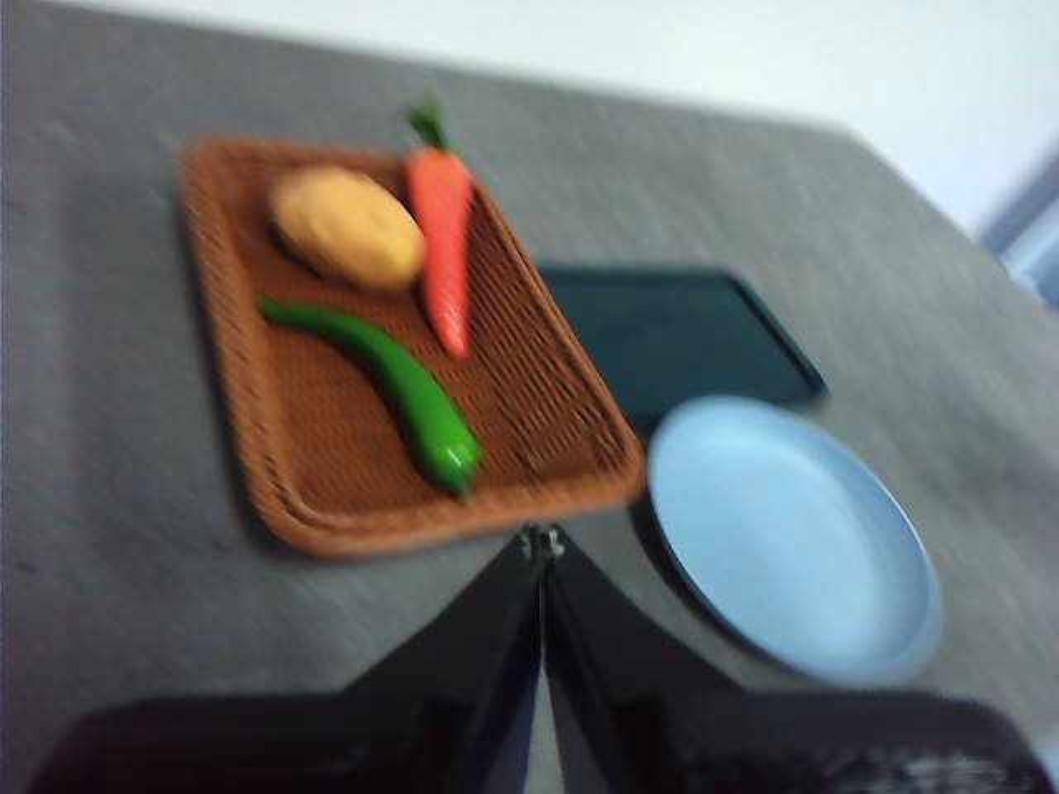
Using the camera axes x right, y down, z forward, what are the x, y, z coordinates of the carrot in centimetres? (-6.3, -10.5, 47.4)
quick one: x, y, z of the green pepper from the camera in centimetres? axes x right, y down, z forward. (-8.3, -0.9, 40.8)
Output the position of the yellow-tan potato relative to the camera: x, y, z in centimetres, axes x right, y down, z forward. (-11.1, -10.0, 43.7)
